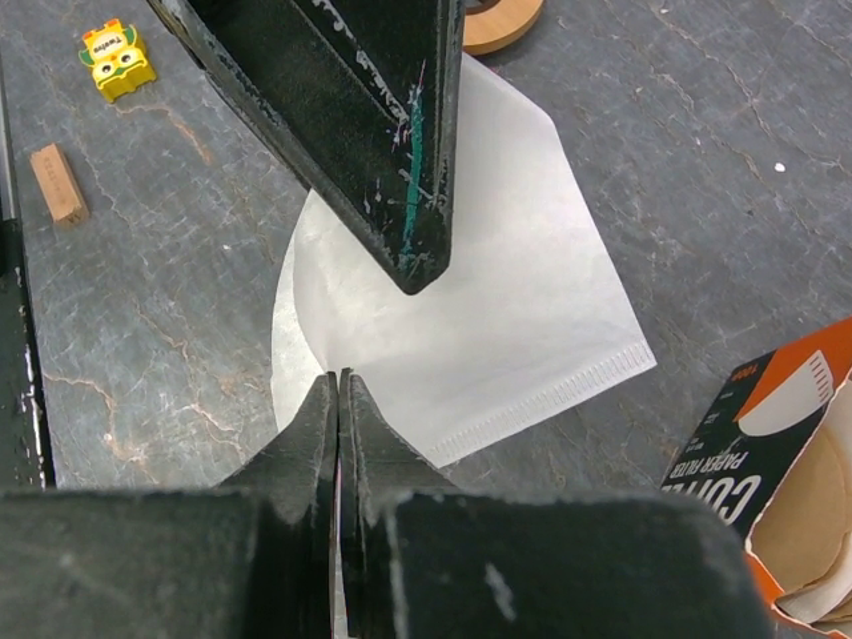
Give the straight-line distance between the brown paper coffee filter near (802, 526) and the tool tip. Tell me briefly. Right now, the brown paper coffee filter near (802, 526) is 0.223 m from the gripper tips.
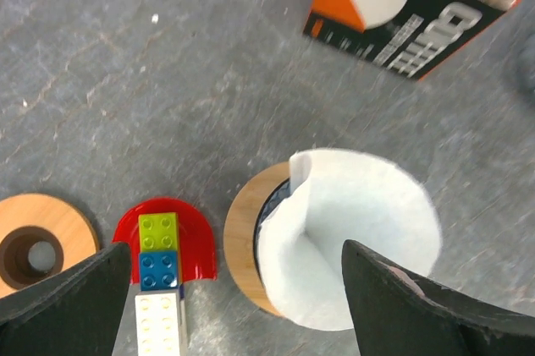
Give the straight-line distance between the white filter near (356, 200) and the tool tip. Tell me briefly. Right now, the white filter near (356, 200) is 0.106 m from the gripper tips.
